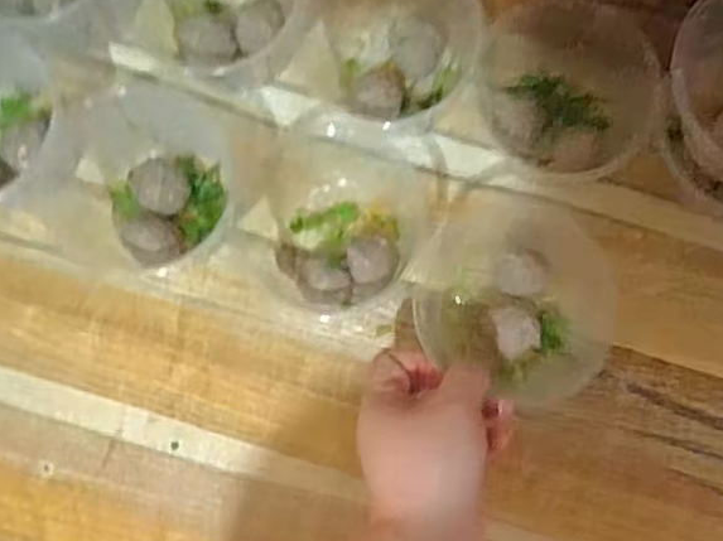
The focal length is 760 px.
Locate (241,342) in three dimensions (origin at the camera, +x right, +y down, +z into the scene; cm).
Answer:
(-7.2, 4.7, 48.3)

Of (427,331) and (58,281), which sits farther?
(58,281)

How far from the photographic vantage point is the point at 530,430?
1.443ft

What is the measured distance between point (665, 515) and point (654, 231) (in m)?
0.17

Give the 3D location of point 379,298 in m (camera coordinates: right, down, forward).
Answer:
(0.013, 0.019, 0.472)

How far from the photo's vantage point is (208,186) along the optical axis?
0.50 m

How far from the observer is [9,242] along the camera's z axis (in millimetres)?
511

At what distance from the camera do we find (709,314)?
1.469 feet

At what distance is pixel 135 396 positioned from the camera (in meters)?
0.48

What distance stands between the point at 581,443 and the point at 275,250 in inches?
8.77

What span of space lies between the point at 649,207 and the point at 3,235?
1.311 feet

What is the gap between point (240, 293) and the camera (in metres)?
0.49

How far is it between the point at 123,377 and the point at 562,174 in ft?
0.97

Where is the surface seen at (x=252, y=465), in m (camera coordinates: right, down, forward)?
(-0.064, 0.121, 0.464)

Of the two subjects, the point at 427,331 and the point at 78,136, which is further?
the point at 78,136

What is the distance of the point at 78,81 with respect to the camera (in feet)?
1.68

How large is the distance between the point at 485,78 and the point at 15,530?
40.0 centimetres

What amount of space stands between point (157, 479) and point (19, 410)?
9.4cm

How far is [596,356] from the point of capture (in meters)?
0.44

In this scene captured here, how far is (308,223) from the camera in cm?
48.4
